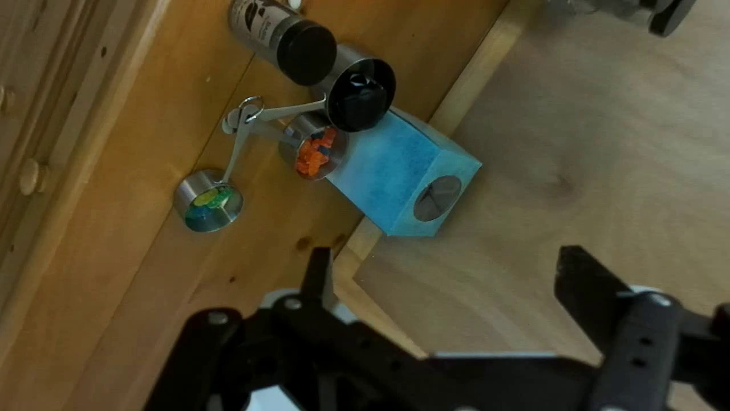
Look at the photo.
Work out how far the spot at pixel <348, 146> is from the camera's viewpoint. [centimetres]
49.0 centimetres
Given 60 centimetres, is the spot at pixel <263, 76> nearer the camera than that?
yep
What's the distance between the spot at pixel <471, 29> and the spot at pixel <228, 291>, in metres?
0.469 metres
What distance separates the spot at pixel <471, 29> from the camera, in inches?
21.7 inches
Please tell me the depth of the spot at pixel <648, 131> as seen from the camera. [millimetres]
475 millimetres
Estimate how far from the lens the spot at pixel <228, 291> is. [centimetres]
54.5 centimetres
